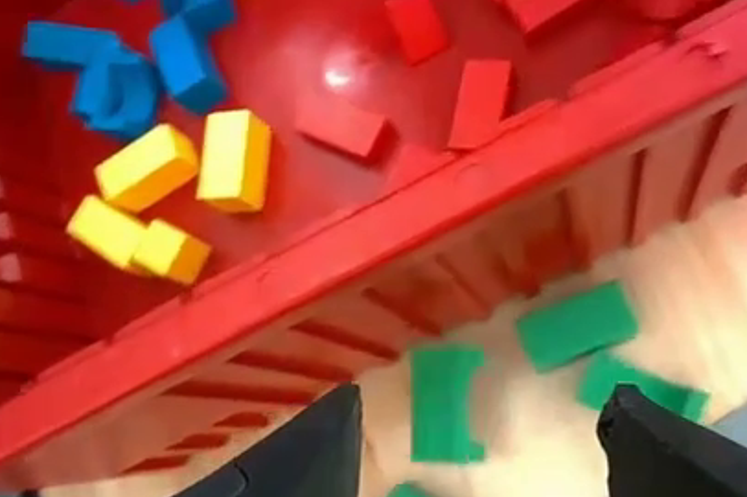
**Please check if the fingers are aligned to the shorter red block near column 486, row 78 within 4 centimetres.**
no

